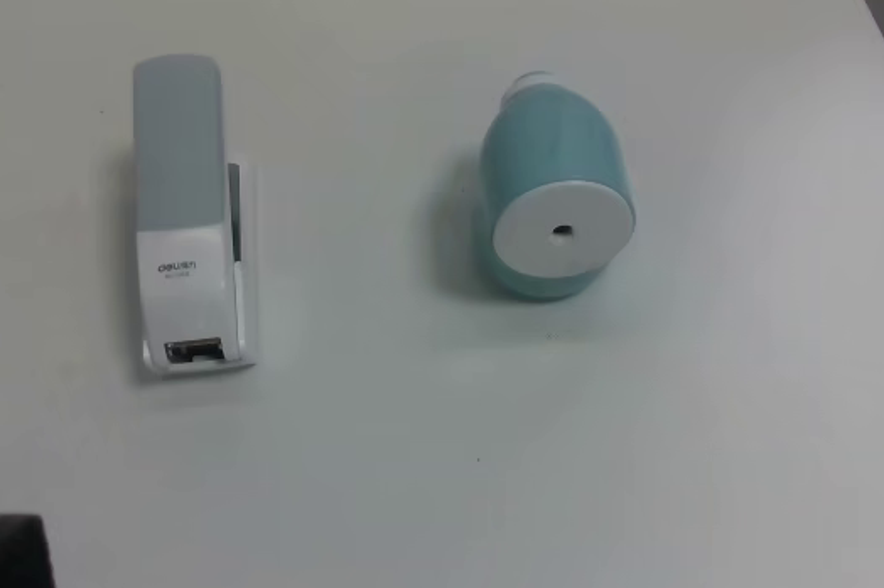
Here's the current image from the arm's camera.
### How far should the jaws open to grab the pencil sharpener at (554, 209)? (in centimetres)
Around 6.6 centimetres, I'd say.

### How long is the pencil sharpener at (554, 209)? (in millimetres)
around 100 millimetres

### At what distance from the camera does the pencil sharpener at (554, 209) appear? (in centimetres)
Looks like 40.9 centimetres.

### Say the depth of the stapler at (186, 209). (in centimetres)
Roughly 42.0 centimetres.

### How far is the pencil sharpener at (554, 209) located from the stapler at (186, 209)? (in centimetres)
They're about 15.1 centimetres apart.

